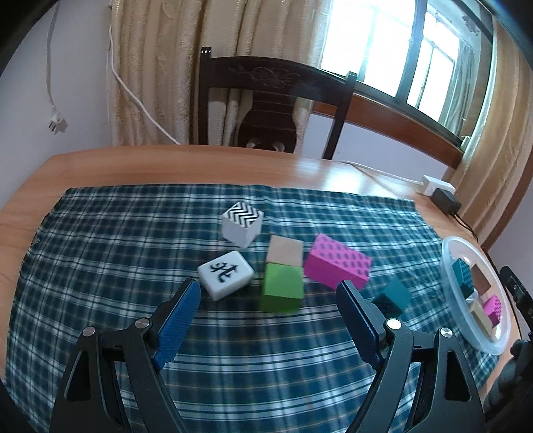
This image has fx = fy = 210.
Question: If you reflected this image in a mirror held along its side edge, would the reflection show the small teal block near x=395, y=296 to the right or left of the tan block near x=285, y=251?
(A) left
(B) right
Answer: A

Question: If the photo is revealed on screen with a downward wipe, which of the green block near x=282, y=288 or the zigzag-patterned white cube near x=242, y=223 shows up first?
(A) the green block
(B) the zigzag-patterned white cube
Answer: B

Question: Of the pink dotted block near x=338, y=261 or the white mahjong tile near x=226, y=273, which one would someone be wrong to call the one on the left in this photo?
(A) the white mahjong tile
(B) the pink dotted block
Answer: B

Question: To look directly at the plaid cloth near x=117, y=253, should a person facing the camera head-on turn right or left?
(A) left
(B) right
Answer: B

